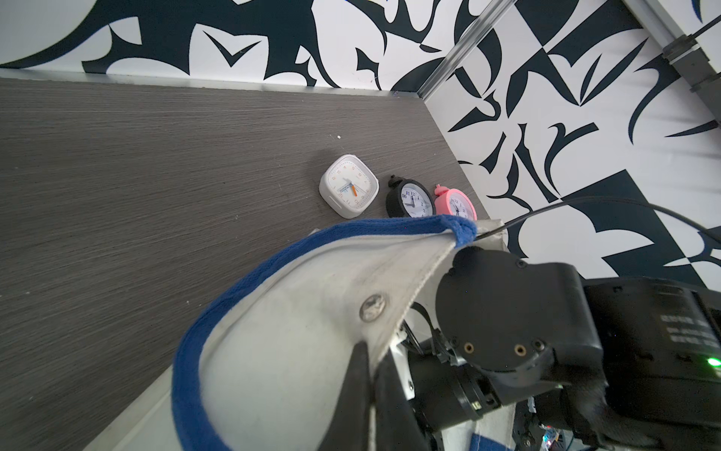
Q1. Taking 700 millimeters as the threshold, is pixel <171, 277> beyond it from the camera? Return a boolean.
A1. False

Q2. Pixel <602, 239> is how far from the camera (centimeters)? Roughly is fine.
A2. The depth is 61 centimeters.

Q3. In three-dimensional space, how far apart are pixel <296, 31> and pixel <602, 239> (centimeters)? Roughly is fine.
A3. roughly 80 centimeters

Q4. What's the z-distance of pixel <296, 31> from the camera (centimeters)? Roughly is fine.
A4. Roughly 45 centimeters from the viewpoint.

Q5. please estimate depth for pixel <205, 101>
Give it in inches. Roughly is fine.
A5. Its depth is about 16 inches.

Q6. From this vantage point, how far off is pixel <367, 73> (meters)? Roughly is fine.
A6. Maybe 0.64 meters.

